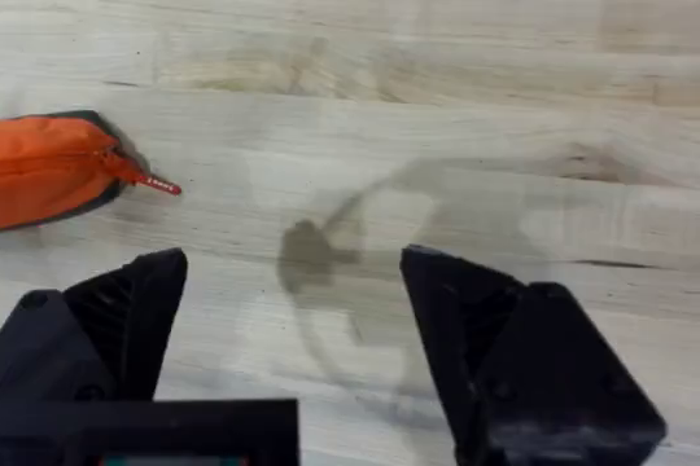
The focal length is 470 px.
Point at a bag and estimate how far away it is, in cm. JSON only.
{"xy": [7, 174], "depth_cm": 32.4}
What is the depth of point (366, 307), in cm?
37.0
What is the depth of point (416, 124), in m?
0.358
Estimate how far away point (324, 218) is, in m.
0.373
